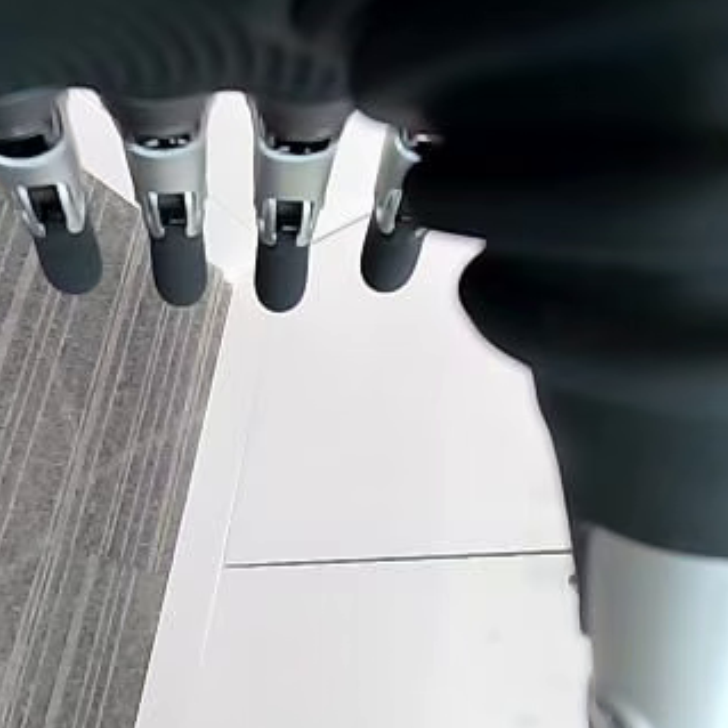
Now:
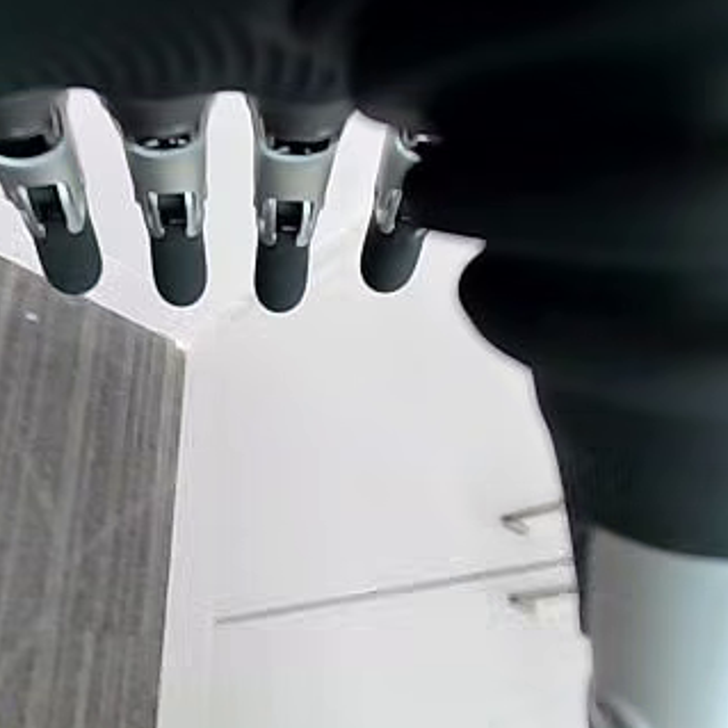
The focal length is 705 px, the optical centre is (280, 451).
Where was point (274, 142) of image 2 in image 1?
on the gripper
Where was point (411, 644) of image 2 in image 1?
[440, 617]
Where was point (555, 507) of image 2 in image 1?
hidden
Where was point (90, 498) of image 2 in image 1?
[112, 418]
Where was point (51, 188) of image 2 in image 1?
on the gripper
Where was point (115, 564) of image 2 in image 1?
[128, 491]
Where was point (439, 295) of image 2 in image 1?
hidden
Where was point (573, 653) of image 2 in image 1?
hidden
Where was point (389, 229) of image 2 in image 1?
on the gripper
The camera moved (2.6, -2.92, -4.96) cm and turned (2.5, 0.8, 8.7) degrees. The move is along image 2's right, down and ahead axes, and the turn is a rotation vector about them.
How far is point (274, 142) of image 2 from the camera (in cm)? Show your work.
Same point in image 1: it moves with the camera, so can't triangulate
Estimated depth ~ 13.6 cm
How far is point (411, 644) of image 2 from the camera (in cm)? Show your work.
Same point in image 1: (440, 617)
Lens distortion: small
Without the rotation = (440, 617) rotated by (-2.5, -0.8, -8.7) degrees = (457, 623)
Disparity in x = 457 - 411 = 46 px
Pixels from centre = 457 - 280 = 177 px
Depth = (focal length * move right - pixels from centre * move ahead) / disparity = (705 * 2.6 - 177 * (-4.96)) / 46 = (1833 - (-877.92)) / 46 = 2710.92 / 46 = 58.9 cm
